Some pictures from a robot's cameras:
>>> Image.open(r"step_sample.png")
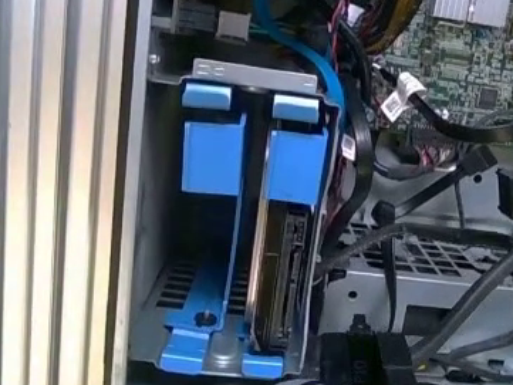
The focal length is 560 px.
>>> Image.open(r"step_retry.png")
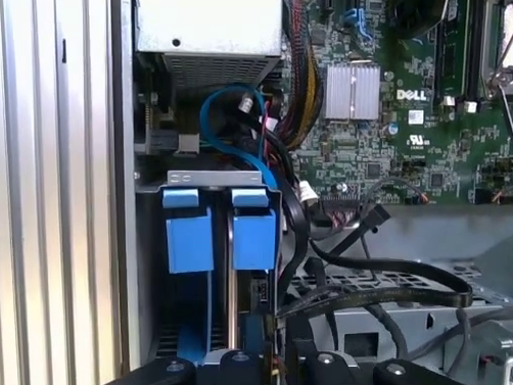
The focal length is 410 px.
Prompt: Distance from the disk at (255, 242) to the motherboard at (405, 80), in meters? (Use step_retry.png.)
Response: 0.224

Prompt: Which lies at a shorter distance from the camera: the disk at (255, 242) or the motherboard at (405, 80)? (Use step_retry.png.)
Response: disk

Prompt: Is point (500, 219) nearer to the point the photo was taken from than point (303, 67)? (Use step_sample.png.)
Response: no

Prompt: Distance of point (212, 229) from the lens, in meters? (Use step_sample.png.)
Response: 0.354

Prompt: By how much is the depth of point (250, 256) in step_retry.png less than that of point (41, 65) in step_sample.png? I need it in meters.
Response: 0.159

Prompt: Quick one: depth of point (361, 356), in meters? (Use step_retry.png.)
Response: 0.273

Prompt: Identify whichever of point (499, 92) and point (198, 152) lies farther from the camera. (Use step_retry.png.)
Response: point (499, 92)

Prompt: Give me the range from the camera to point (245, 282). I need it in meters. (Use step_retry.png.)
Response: 0.199

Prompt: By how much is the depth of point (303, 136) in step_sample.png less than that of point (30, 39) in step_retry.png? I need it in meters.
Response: 0.108

